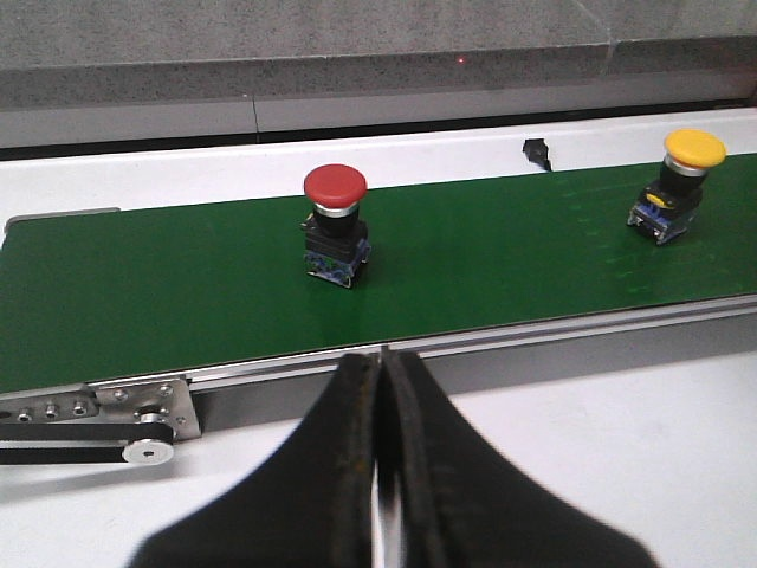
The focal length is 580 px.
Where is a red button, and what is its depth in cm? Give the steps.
Position in the image: (335, 186)
Edge pixels: (304, 186), (366, 186)
Apparent size = 366 - 304 = 62 px
True size: about 3.5 cm
Depth = focal length * true size / apparent size = 580 * 3.5 / 62 = 32.7 cm
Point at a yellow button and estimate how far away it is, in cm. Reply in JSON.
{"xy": [694, 148], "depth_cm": 37.1}
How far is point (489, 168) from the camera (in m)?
0.600
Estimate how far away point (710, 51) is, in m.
0.628
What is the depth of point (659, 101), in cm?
67.9
